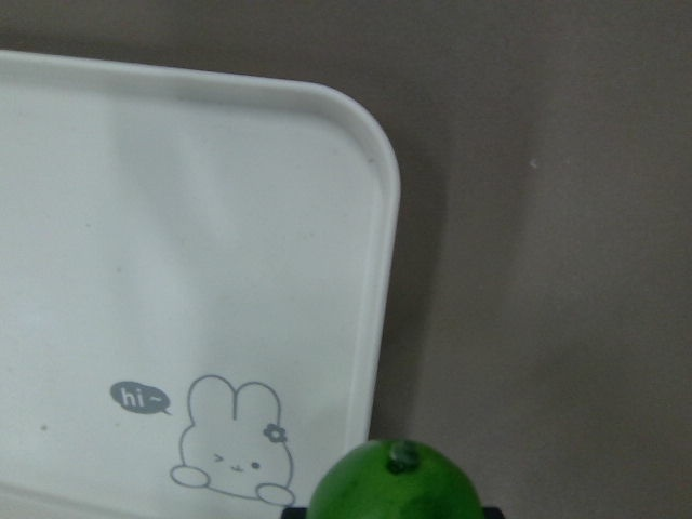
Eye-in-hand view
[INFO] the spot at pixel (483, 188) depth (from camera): 176 mm
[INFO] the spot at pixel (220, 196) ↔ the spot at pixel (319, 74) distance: 58 mm
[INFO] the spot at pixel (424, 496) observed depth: 117 mm
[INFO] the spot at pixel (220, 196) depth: 190 mm
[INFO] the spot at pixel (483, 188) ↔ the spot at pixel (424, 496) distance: 104 mm
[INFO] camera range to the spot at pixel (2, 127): 197 mm
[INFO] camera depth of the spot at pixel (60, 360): 224 mm
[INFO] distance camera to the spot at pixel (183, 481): 232 mm
